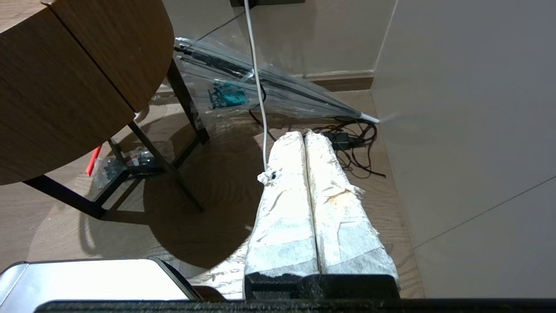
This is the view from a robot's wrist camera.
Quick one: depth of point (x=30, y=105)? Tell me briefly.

277 millimetres from the camera.

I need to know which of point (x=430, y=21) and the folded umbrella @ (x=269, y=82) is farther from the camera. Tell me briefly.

I'd go with the folded umbrella @ (x=269, y=82).

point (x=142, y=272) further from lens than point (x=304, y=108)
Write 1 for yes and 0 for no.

0

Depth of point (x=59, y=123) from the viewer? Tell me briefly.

310 millimetres from the camera.

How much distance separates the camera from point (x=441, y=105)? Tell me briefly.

Roughly 470 millimetres.

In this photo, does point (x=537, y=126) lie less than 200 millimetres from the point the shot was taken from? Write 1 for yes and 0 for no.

0

